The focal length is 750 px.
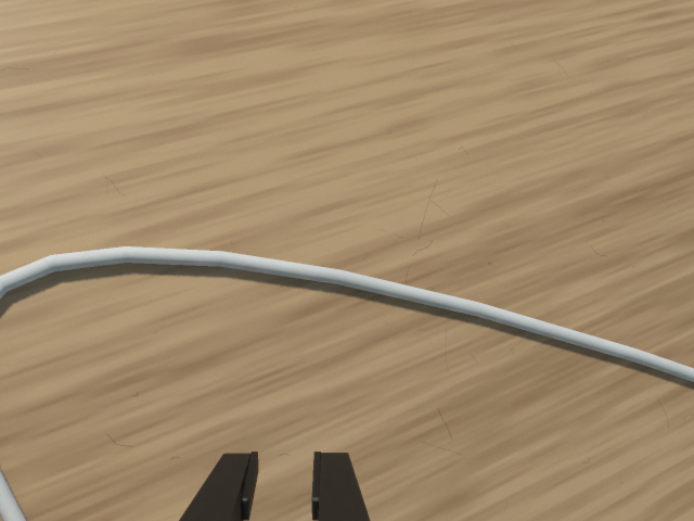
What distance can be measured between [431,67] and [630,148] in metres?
0.099

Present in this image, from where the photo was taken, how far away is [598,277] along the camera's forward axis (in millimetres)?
311

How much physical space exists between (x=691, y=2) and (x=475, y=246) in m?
0.190

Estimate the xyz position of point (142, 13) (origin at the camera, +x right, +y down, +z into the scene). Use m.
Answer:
(-0.074, -0.090, 0.272)

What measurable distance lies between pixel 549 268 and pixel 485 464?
0.272 ft

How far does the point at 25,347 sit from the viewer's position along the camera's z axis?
0.227 m

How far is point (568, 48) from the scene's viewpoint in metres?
0.342

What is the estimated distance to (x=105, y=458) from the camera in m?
0.226

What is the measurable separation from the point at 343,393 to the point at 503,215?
3.95 inches

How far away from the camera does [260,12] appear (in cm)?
29.0

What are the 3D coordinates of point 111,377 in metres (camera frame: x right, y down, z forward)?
(-0.074, 0.037, 0.233)

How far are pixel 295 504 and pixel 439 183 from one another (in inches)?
5.21

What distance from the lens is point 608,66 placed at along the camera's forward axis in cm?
34.7

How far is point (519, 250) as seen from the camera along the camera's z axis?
0.302m

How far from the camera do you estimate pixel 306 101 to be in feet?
0.939

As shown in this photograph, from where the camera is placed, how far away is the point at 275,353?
0.254 metres

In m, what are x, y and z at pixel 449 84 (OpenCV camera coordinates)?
(0.042, -0.072, 0.312)
